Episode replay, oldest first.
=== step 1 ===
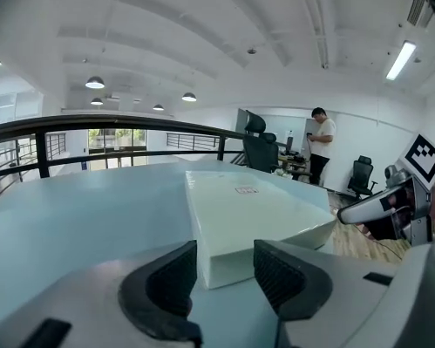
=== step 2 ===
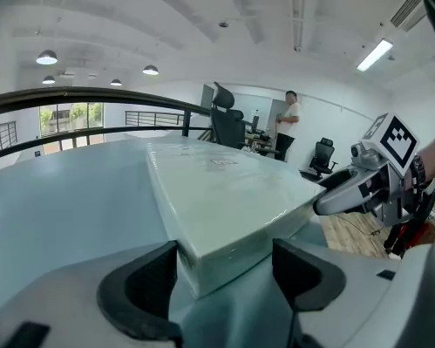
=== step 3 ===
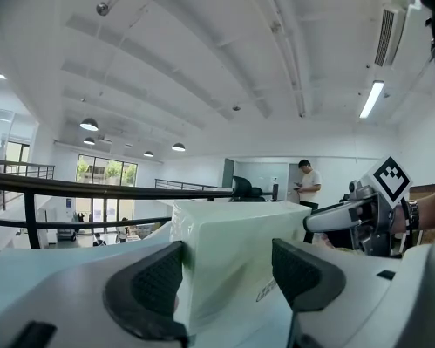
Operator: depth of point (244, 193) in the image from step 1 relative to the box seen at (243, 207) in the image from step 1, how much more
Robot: 0.05 m.
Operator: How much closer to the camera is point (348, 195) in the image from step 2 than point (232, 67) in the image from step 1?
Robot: 3.98 m.
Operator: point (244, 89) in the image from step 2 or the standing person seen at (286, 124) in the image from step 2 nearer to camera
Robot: The standing person seen at (286, 124) in the image from step 2.
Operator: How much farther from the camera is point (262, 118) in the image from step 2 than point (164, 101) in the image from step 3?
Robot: 0.84 m.
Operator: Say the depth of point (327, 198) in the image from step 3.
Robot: 2.88 m.
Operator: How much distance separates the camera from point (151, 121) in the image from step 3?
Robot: 5.12 m.
